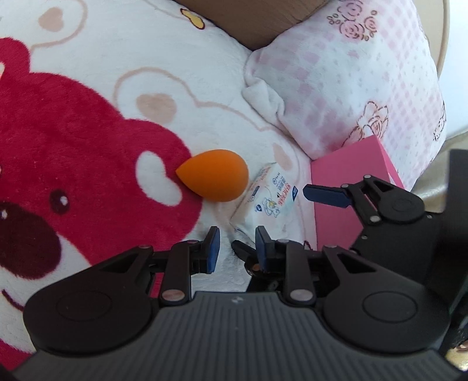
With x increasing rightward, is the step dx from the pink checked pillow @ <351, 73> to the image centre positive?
no
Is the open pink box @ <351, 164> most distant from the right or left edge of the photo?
left
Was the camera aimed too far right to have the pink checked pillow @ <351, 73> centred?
no
